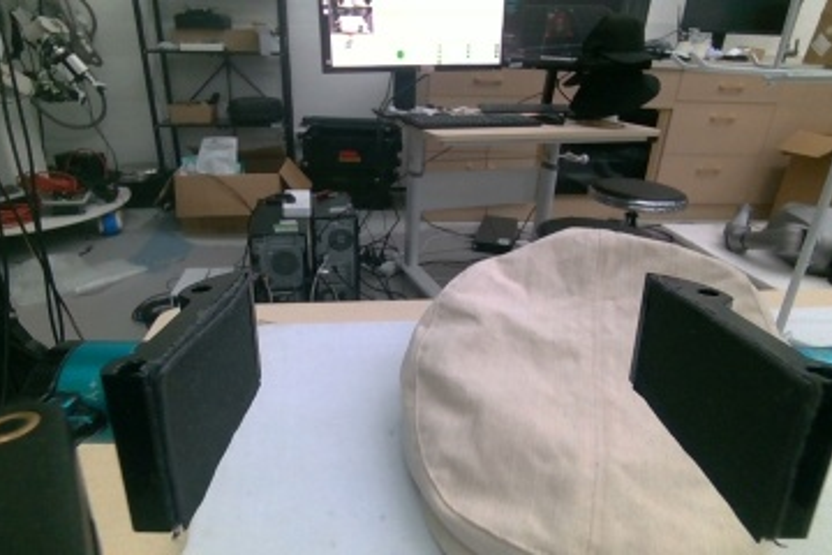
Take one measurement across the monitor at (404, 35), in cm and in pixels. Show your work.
Real size ≈ 59.0 cm
Opposite edges: (322, 35), (500, 35)
Size in pixels = 500 − 322 = 178 px
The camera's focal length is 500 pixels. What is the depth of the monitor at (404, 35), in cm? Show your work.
Depth = focal length × real size ÷ size in pixels = 500 × 59.0 ÷ 178 = 165.7 cm
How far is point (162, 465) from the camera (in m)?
0.068
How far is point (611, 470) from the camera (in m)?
0.216
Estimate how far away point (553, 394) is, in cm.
25.9
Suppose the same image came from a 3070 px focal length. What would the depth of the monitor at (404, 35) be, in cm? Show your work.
Depth = focal length × real size ÷ size in pixels = 3070 × 59.0 ÷ 178 = 1017.6 cm
